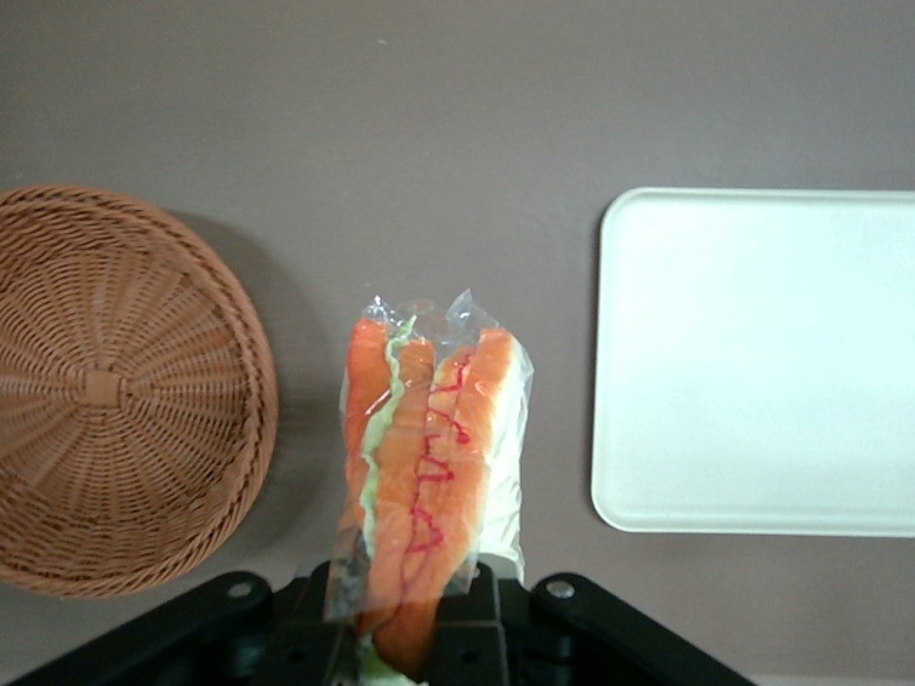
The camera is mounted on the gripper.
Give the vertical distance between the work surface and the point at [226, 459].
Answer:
around 1.8 cm
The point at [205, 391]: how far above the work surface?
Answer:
around 1.7 cm
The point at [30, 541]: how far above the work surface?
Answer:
around 3.3 cm
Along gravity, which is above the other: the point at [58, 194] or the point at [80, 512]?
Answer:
the point at [58, 194]
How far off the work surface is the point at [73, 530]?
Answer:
around 2.1 cm
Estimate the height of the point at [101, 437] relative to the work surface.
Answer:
around 1.6 cm
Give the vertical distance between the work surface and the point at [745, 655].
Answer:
around 0.0 cm
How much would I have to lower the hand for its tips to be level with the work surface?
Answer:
around 27.5 cm
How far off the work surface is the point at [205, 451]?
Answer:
around 1.6 cm
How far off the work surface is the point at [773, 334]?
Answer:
around 0.0 cm
